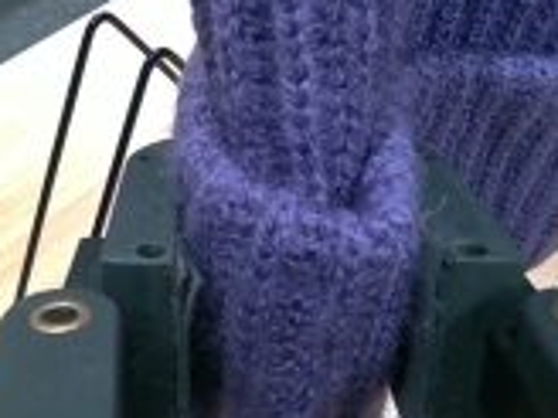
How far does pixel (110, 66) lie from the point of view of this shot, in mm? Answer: 465 mm.
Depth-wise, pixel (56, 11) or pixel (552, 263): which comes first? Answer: Pixel (552, 263).
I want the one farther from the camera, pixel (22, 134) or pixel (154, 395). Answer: Pixel (22, 134).
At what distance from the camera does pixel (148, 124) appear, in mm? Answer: 436 mm.
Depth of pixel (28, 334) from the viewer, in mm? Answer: 66 mm.
